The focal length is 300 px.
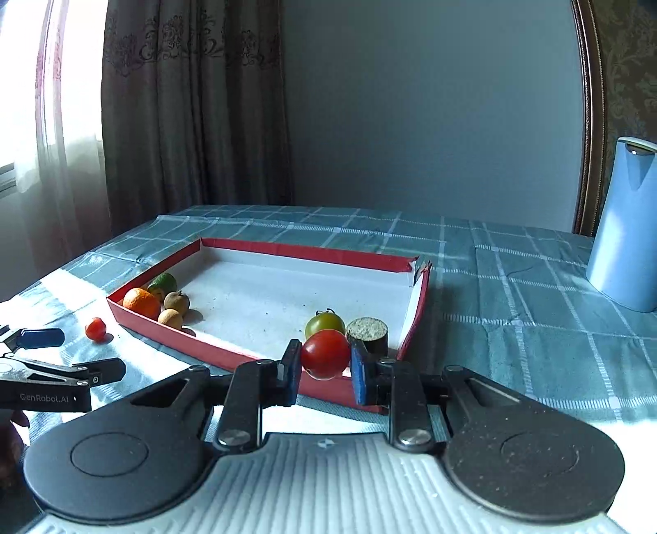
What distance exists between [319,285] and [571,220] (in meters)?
0.951

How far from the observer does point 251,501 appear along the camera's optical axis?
39 mm

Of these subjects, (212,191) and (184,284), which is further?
(212,191)

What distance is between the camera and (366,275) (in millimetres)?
358

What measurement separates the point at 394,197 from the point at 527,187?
0.520m

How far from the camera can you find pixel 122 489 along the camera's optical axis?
35 millimetres

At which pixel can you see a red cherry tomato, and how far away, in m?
(95, 328), 0.264 m

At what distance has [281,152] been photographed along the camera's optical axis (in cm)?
133.9

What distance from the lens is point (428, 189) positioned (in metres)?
1.077

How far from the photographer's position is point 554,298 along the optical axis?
30.0cm

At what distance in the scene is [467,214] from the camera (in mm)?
1025

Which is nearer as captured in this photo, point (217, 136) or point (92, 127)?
point (92, 127)

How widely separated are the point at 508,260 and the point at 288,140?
3.889ft

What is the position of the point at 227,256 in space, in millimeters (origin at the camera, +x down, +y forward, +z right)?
(-23, 423, -138)

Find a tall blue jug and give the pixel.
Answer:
(625, 226)

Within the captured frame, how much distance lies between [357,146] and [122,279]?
102.8cm

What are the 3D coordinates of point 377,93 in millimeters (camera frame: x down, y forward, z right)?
(-691, 1024, 201)

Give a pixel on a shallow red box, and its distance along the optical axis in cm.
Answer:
[263, 246], 40.2 cm

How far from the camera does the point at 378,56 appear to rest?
953 mm
